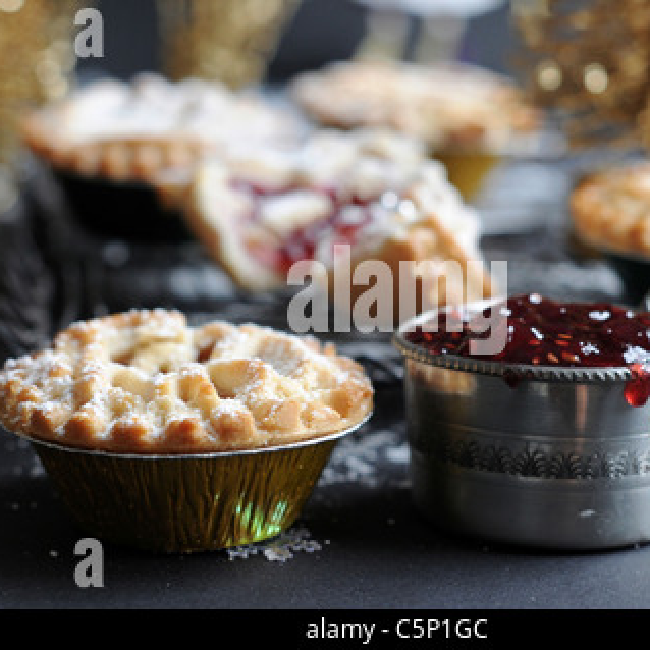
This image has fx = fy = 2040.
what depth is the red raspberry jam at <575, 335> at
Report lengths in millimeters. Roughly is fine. 399 mm
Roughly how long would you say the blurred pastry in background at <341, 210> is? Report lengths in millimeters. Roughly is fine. 76 mm
